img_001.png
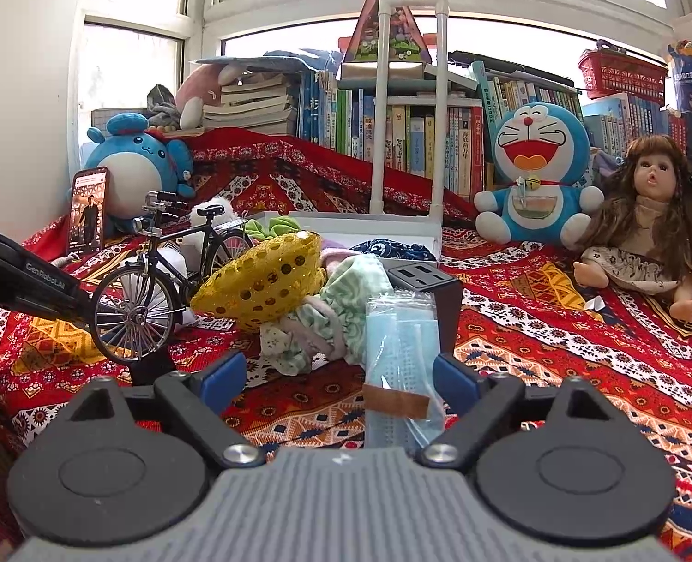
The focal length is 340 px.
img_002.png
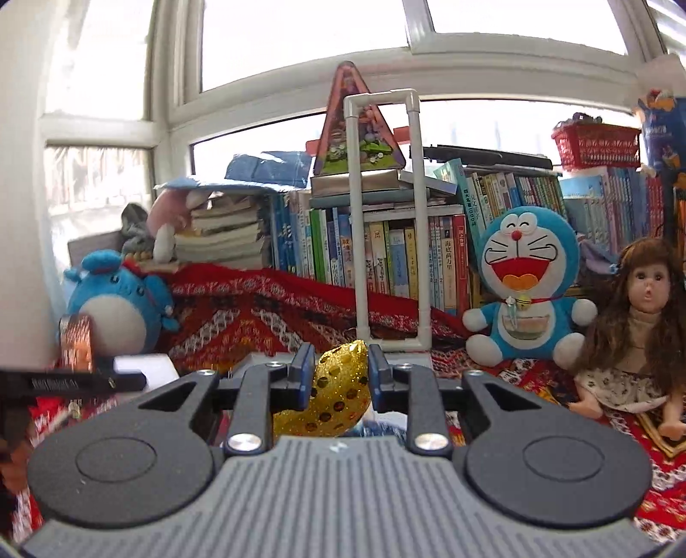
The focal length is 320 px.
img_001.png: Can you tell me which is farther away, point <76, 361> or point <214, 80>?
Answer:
point <214, 80>
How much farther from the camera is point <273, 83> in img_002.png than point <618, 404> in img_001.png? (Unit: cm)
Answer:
53.4
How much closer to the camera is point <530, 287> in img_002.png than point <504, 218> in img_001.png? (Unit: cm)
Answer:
11.0
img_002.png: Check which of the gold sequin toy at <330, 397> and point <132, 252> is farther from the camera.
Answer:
point <132, 252>
